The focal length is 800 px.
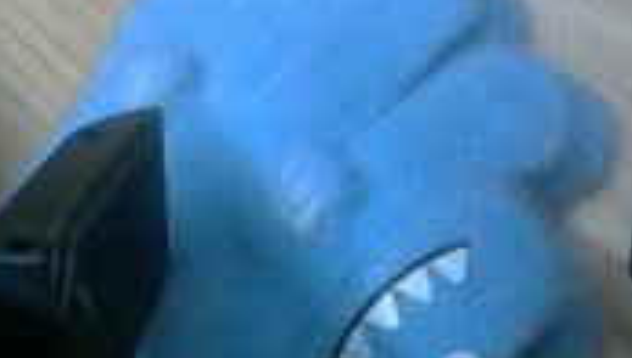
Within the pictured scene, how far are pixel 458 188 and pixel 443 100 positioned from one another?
0.58 inches

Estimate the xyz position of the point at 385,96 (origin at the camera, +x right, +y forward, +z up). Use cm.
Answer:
(1.1, 12.1, 1.3)

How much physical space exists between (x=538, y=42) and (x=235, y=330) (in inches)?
2.73

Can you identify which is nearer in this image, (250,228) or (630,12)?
(250,228)

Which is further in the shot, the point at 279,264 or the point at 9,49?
the point at 9,49

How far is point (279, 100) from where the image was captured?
0.399ft

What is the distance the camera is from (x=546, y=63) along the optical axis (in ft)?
0.413

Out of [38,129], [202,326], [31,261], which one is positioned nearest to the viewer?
[31,261]

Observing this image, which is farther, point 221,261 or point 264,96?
point 264,96

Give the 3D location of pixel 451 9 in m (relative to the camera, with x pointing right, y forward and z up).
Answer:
(0.022, 0.125, 0.027)

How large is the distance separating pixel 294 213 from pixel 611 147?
0.051m

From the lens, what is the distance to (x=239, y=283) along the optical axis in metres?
0.101

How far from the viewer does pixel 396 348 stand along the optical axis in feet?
0.345

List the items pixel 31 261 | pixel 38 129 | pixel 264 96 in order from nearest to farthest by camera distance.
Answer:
1. pixel 31 261
2. pixel 264 96
3. pixel 38 129

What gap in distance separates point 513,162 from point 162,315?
54 millimetres

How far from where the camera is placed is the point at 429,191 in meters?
0.114

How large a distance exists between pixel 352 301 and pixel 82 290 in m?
0.045

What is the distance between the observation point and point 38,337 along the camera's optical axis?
68 mm

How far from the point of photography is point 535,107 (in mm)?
119

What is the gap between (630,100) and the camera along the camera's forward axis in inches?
4.93

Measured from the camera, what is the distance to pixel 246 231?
0.345 feet

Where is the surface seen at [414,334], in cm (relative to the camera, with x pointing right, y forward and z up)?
(1.3, 10.5, -2.0)
